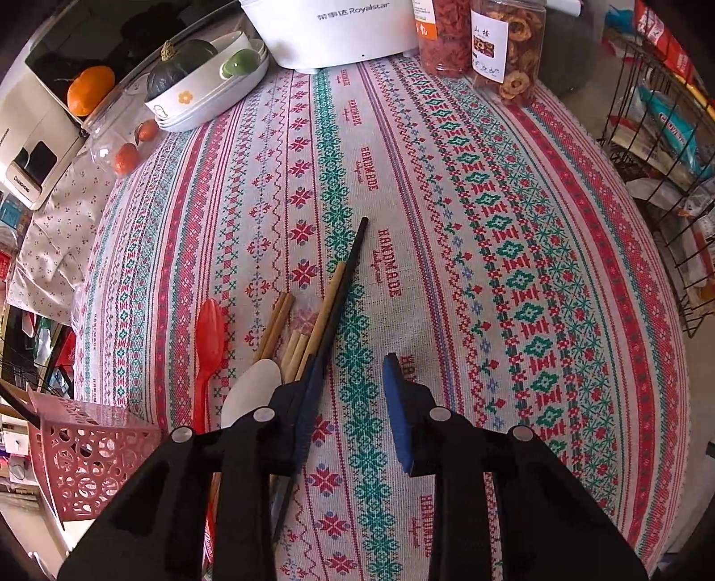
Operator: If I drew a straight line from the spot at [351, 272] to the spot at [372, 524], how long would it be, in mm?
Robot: approximately 133 mm
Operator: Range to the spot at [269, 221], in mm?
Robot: approximately 172 mm
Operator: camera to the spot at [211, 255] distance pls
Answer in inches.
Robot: approximately 6.9 in
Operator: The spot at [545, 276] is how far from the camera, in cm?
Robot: approximately 11.8 cm
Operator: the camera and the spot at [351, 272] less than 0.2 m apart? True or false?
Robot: true
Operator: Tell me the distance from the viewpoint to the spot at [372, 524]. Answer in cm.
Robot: approximately 10.1 cm
